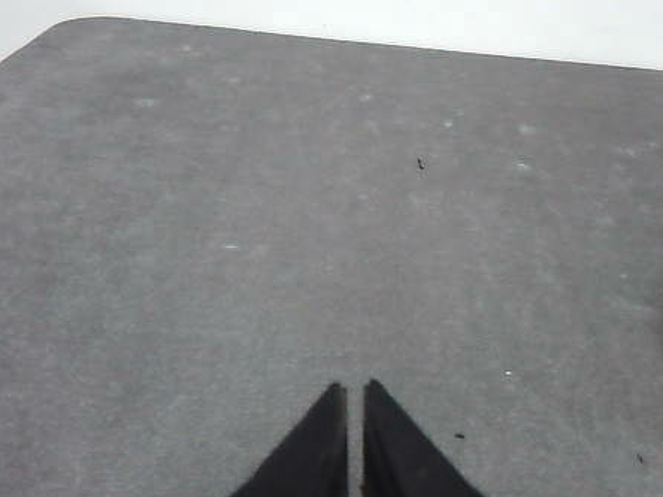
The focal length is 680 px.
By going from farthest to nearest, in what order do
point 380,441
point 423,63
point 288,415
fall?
point 423,63 → point 288,415 → point 380,441

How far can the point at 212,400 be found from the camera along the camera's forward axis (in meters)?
0.28

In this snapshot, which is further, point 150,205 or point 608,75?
point 608,75

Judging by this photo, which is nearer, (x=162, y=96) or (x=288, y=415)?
(x=288, y=415)

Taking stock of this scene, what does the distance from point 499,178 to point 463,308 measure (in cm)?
15.9

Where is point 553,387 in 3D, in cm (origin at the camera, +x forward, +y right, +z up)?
(30.1, 9.9, -6.2)

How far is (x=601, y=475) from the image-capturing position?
0.26 metres

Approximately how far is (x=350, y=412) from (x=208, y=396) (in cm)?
5.9

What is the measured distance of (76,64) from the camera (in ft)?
1.93

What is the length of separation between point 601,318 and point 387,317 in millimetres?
111

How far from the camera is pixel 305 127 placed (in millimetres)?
517

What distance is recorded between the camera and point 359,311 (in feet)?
1.10

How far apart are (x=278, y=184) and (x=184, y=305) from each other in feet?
0.44

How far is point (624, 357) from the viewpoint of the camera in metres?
0.32

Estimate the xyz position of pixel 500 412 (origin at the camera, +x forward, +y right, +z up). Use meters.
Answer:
(0.286, 0.072, -0.070)

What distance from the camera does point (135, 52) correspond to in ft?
2.06

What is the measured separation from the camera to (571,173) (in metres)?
0.49

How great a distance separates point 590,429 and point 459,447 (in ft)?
0.19

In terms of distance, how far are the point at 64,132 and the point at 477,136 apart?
0.30 metres

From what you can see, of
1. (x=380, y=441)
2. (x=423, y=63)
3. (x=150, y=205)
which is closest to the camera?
(x=380, y=441)

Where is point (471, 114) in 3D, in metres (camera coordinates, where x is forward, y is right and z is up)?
(0.569, 0.118, 0.114)

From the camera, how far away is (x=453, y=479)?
87mm

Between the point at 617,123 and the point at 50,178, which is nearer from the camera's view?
the point at 50,178
